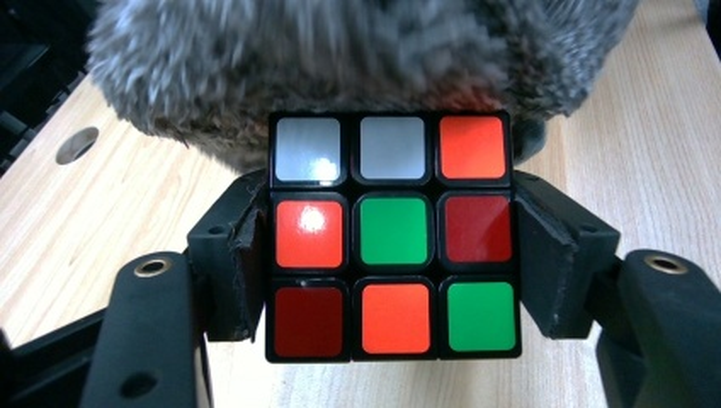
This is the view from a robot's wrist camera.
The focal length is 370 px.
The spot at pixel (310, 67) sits 84 millimeters from the camera.
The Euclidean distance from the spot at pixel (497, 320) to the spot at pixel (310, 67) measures 72 millimeters.
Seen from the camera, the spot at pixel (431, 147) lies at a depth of 88 millimeters.
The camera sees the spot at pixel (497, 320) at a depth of 84 millimeters.
